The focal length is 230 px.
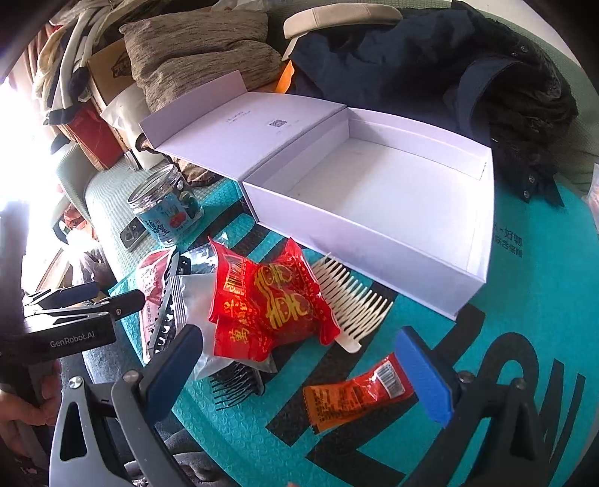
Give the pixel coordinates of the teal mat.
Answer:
[524, 318]

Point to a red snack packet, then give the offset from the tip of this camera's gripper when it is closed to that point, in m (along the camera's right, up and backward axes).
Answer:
(270, 300), offset (-0.021, 0.007, -0.030)

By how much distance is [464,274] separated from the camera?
118mm

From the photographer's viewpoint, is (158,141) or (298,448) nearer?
(298,448)

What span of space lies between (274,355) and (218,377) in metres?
0.05

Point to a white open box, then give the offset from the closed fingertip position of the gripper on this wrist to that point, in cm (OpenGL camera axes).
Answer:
[374,195], offset (8.7, 10.9, -11.8)

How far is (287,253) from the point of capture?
201 mm

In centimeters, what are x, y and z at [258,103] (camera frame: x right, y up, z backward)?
(-6.6, 26.1, -31.9)

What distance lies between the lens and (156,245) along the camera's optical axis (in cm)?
28.3

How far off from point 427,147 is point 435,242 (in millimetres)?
160

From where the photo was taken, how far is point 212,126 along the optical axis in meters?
0.29

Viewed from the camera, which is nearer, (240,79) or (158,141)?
(158,141)

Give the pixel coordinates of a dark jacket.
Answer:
(468, 75)

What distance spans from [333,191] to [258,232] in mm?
99

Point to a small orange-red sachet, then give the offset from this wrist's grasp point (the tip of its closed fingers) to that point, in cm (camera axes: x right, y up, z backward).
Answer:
[356, 393], offset (3.9, -5.8, -0.7)

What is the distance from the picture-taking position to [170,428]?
0.14 metres

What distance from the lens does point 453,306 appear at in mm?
146

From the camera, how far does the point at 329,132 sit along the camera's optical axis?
28.6 cm

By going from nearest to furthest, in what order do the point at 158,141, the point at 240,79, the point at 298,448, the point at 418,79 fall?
the point at 298,448 < the point at 418,79 < the point at 158,141 < the point at 240,79

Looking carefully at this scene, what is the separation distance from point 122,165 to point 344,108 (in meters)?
0.73

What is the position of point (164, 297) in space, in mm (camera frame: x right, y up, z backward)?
(-117, -34, -175)

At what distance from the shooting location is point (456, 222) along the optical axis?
0.676ft

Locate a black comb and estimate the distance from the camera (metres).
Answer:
[236, 382], 0.157 metres
